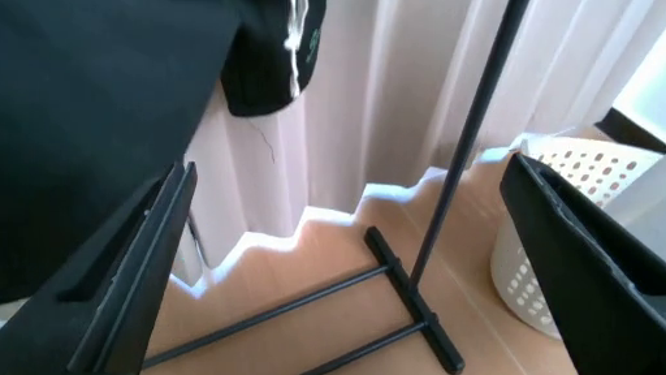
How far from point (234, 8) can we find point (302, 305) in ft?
2.653

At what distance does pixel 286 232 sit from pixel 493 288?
0.533 metres

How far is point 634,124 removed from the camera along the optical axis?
56.07 inches

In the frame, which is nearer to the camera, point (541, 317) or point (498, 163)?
point (541, 317)

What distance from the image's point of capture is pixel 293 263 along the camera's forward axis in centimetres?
109.0

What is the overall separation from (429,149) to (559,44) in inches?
16.02

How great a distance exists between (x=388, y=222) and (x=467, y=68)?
0.446 m

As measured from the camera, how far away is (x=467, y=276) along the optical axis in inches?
43.13

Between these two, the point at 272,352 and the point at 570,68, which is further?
the point at 570,68

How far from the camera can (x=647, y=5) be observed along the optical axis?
112.2 cm

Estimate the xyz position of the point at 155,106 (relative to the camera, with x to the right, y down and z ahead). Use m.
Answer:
(-0.117, -0.054, 0.278)

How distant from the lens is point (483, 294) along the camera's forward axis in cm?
106.3

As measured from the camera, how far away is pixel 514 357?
0.965 metres

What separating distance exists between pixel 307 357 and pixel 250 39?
2.478 feet

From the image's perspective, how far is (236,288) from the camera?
1.034 meters

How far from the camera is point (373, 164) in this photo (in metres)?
1.115

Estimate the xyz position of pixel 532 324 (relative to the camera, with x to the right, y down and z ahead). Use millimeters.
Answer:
(452, 312, 987)

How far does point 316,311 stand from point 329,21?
63.6 centimetres

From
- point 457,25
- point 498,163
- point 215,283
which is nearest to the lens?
point 457,25

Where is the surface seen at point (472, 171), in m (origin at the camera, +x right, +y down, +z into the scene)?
(0.434, -0.052, 1.357)

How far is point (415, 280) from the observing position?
3.208 feet

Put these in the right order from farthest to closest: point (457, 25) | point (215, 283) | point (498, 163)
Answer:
point (498, 163)
point (215, 283)
point (457, 25)
